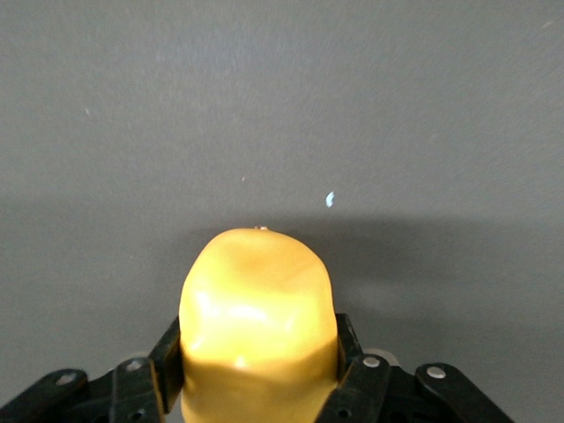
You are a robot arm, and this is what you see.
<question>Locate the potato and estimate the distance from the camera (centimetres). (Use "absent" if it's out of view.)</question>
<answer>[258, 327], 12 cm</answer>
